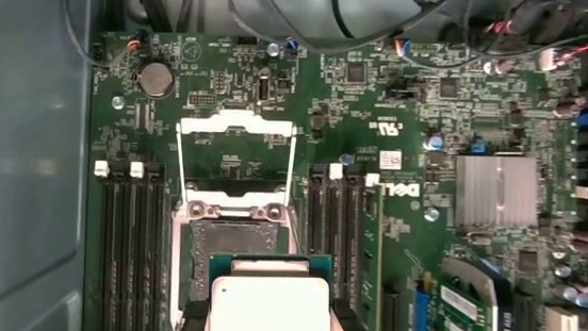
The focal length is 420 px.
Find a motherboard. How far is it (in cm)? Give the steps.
Position in the image: (428, 178)
Endpoints: (87, 191), (576, 225)
Size in pixels = √((576 - 87)² + (225 - 191)²) = 490 px
Actual size ≈ 30.2 cm
Depth = focal length × actual size / size in pixels = 420 × 30.2 / 490 = 25.9 cm
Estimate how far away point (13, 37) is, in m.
0.175
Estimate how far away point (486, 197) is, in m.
0.248
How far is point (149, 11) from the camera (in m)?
0.271
